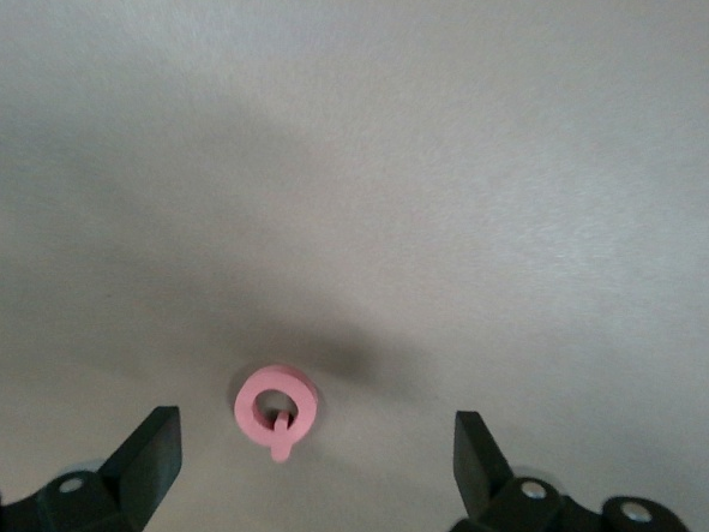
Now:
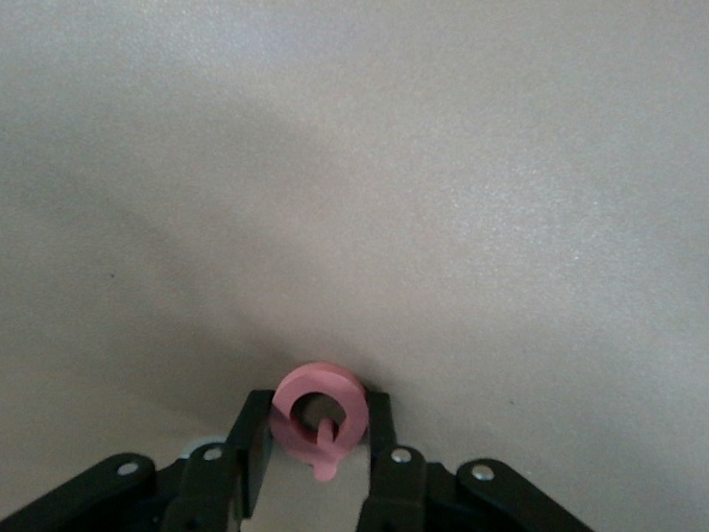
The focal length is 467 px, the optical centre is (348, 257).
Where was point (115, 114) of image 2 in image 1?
[109, 168]
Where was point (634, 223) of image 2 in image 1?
[533, 249]
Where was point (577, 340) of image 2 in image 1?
[490, 346]
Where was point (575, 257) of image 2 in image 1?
[485, 277]
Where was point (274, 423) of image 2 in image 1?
[238, 412]
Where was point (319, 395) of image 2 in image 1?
[277, 392]
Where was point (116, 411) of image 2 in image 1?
[114, 404]
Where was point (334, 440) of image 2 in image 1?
[288, 428]
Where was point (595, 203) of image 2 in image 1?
[500, 233]
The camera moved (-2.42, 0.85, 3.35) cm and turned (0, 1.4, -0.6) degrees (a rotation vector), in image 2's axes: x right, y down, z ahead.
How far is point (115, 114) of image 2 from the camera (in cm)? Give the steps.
In image 1: (109, 168)
Lens distortion: small
Without the rotation = (109, 168) rotated by (0, -1.4, 0.6) degrees = (95, 164)
Disparity in y = 164 - 114 = 50 px
Pixels from centre = 164 - 257 = -93 px
Depth = (focal length * move down - pixels from centre * move ahead) / disparity = (467 * 0.85 - (-93) * 3.35) / 50 = (396.95 - (-311.55)) / 50 = 708.5 / 50 = 14.2 cm
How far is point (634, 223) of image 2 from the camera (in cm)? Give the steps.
In image 1: (533, 249)
Lens distortion: small
Without the rotation = (533, 249) rotated by (0, -1.4, 0.6) degrees = (520, 251)
Disparity in x = 520 - 634 = -114 px
Pixels from centre = 520 - 348 = 172 px
Depth = (focal length * move right - pixels from centre * move ahead) / disparity = (467 * (-2.42) - 172 * 3.35) / (-114) = (-1130.14 - 576.2) / (-114) = -1706.34 / (-114) = 15.0 cm
